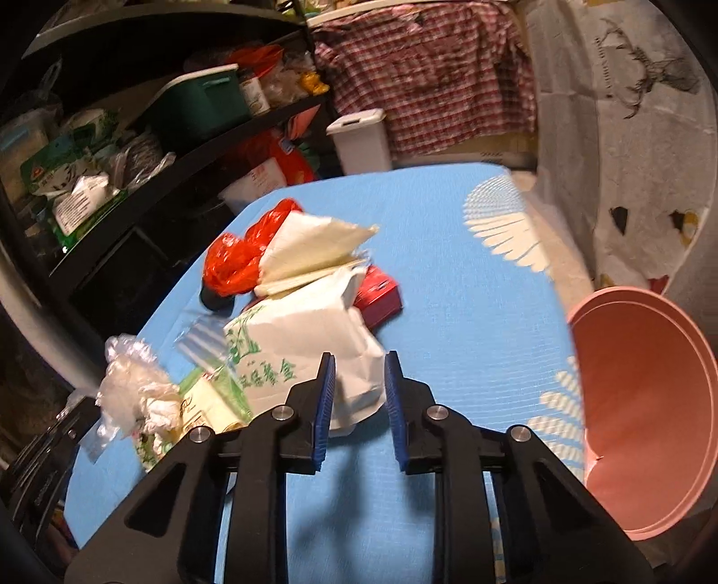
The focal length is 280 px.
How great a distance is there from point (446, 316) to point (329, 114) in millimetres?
1110

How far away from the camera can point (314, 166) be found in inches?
39.81

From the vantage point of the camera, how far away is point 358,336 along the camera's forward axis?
13.0 centimetres

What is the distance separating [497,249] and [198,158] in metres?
0.49

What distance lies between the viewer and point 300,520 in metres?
0.12

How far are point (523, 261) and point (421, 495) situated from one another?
0.20 metres

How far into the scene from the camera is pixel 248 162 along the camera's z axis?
65.6cm

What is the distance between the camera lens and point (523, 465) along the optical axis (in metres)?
0.05

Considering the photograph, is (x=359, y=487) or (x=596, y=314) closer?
(x=359, y=487)

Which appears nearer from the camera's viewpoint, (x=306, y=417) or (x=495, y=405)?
(x=306, y=417)

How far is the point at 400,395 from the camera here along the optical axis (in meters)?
0.09

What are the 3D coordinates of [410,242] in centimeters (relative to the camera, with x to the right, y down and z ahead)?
(5.2, -5.3, 27.2)

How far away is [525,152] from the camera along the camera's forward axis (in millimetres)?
931

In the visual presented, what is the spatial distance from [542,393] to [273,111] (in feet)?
2.57

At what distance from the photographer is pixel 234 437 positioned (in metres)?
0.07

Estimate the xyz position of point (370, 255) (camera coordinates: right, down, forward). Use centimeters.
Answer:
(1.2, -3.9, 27.3)

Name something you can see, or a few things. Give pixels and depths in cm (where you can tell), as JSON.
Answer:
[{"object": "blue tablecloth", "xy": [471, 315], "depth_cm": 19.0}, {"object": "small red box", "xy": [379, 292], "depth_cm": 19.3}, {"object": "pink bin", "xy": [651, 404]}, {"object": "red plastic bag", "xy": [238, 256], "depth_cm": 19.8}]

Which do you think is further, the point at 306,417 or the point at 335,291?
the point at 335,291
